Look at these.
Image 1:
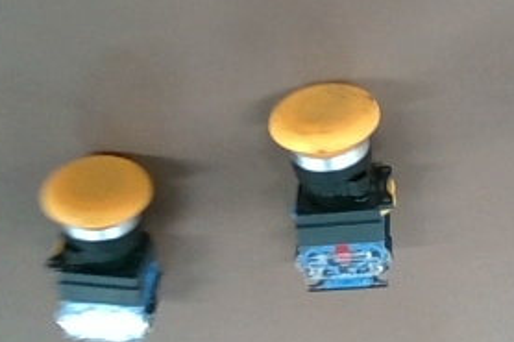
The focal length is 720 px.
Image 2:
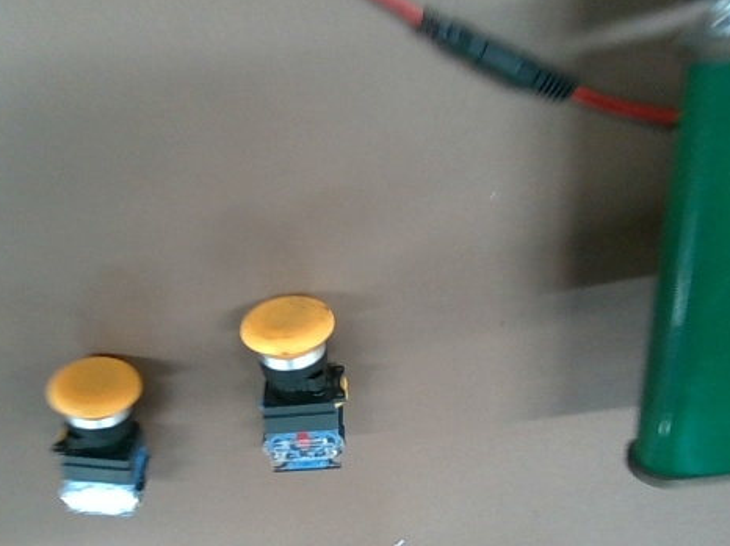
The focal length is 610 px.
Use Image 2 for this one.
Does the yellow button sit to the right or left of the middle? left
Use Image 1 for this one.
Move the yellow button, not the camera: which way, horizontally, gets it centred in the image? right
